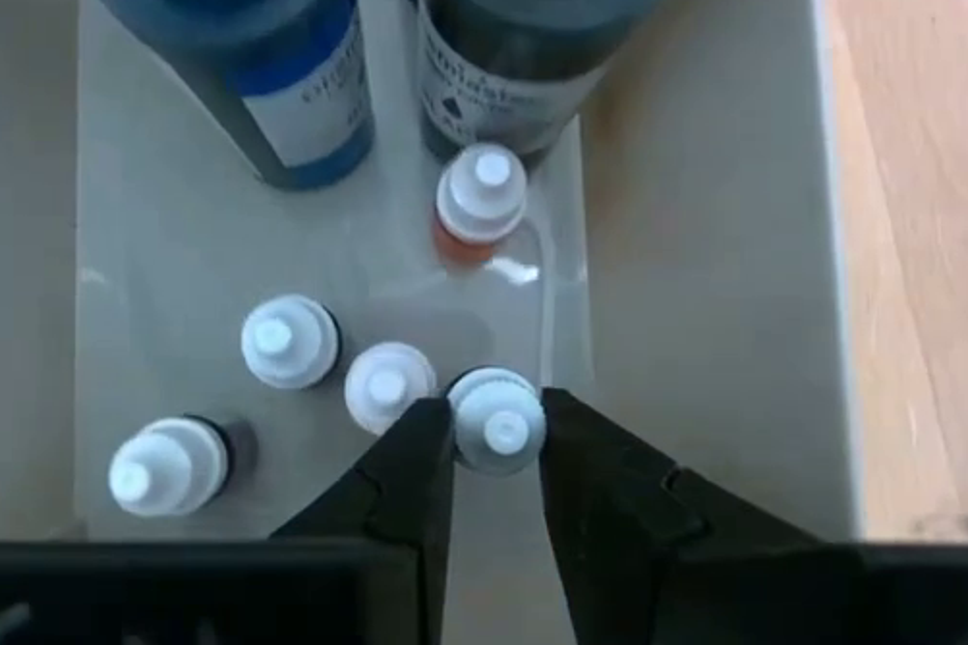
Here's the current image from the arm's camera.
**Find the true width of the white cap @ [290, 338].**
2.0 cm

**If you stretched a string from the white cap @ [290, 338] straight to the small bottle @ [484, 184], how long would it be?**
4.7 cm

